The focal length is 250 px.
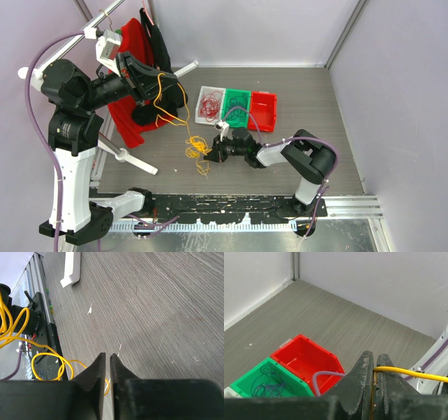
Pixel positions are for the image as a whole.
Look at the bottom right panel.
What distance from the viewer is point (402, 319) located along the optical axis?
982 mm

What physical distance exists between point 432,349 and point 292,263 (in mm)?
800

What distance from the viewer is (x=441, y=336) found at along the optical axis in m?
0.458

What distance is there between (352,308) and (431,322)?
326 mm

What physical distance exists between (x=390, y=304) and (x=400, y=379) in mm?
922

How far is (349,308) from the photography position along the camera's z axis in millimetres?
1027

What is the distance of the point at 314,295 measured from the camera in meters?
1.068

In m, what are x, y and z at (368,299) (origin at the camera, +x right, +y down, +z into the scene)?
(0.138, -0.152, 1.025)

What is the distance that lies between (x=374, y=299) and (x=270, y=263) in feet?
1.386

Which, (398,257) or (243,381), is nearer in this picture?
(243,381)

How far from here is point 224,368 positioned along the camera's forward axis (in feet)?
2.597

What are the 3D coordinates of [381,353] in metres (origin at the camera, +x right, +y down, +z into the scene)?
(0.160, 0.062, 0.870)

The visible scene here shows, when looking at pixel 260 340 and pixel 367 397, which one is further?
pixel 260 340

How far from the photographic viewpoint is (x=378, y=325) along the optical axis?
38.06 inches

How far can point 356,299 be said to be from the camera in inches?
41.19

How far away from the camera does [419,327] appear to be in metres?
0.961

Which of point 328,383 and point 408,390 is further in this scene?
point 328,383
